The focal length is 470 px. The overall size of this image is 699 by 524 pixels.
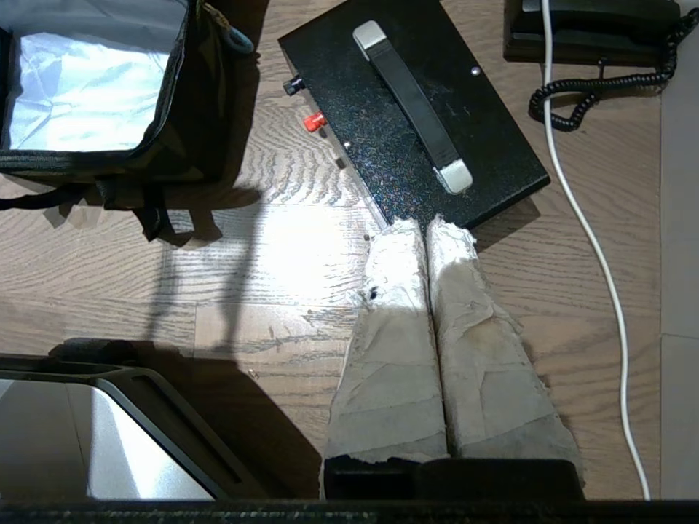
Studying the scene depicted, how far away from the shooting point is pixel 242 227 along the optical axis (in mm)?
631

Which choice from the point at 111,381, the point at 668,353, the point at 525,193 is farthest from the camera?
the point at 668,353

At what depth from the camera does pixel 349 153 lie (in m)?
0.478

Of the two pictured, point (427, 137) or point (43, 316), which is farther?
point (43, 316)

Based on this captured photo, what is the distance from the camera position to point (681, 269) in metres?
0.536

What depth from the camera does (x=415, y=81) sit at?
474 mm

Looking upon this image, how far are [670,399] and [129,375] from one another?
602 mm

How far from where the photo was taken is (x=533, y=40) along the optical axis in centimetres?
57.3

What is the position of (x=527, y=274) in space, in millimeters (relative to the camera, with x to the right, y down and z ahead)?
(231, 17, 592)

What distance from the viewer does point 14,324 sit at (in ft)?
2.113

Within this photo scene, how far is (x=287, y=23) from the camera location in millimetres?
644

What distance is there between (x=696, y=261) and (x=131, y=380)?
23.42 inches

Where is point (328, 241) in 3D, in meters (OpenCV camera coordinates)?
(-0.026, -0.027, 0.622)

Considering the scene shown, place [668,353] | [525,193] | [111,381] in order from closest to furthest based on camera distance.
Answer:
[111,381] < [525,193] < [668,353]

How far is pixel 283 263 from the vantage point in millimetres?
624

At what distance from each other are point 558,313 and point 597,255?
3.56 inches

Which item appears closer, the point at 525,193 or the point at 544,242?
the point at 525,193

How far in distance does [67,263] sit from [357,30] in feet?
1.573

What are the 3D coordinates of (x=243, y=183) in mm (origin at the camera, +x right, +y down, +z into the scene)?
(-140, -103, 635)

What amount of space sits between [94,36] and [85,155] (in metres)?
0.262

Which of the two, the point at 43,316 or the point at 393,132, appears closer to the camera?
the point at 393,132

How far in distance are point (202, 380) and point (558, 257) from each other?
488 mm

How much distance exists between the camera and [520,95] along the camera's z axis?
2.023 ft
